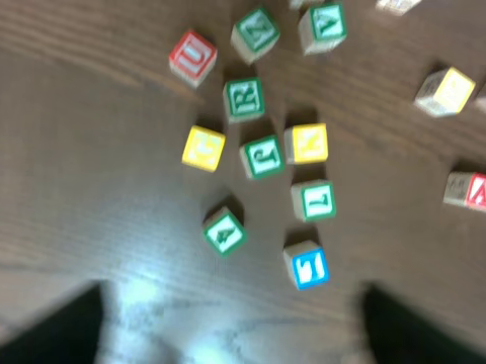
The approach-axis offset between the TCP and the yellow block seen at (308,134) is 8 inches.
The gripper is lined up with the cube seen at (448,86) once it moves 8 inches right and 1 inch up.
The axial distance from the jaws to the cube seen at (448,86) is 9 inches.
For the fingers to line up with the yellow block seen at (308,134), the hand should shift 3 inches right.
